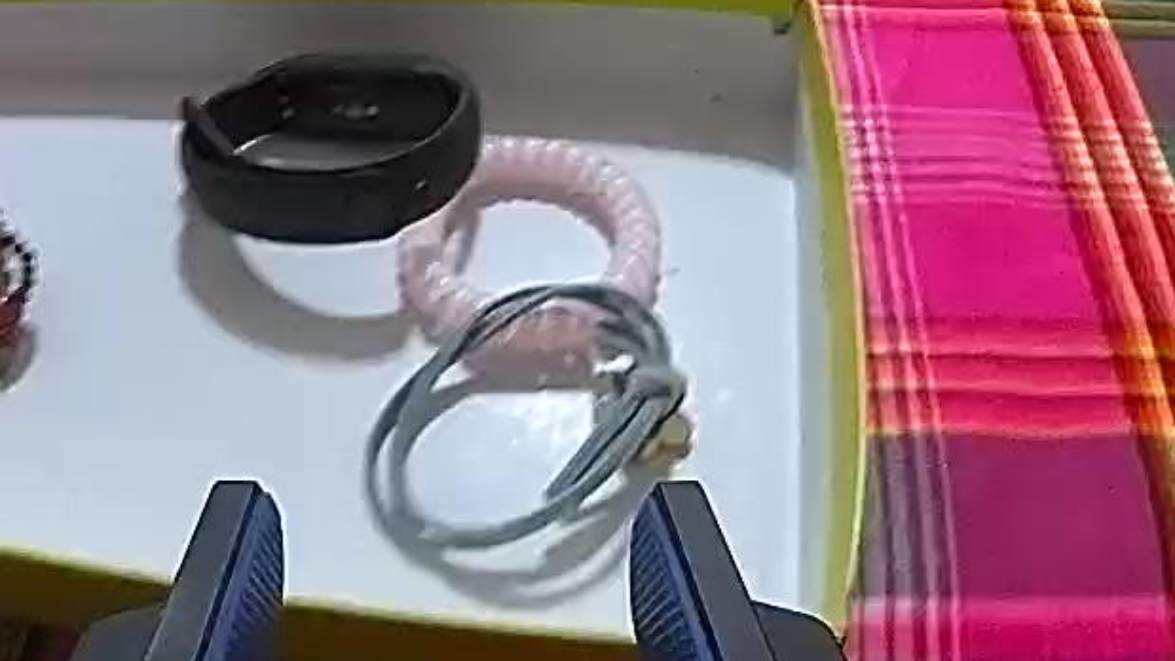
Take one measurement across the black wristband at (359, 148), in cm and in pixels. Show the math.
True size ≈ 6.1 cm
Edges: (181, 148), (481, 148)
Size in pixels = 481 - 181 = 300 px
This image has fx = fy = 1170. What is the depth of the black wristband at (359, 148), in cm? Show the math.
Depth = focal length × true size / size in pixels = 1170 × 6.1 / 300 = 23.8 cm
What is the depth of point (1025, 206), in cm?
23.2
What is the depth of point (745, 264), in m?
0.23
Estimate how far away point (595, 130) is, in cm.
25.9
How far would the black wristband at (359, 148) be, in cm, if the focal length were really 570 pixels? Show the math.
Depth = focal length × true size / size in pixels = 570 × 6.1 / 300 = 11.6 cm
